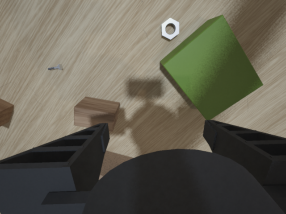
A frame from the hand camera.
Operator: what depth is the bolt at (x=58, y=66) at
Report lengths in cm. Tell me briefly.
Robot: About 19.6 cm from the camera.
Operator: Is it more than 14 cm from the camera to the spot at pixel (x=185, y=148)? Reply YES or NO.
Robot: YES.
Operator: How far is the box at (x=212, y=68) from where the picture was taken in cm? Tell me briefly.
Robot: It's 16.2 cm away.
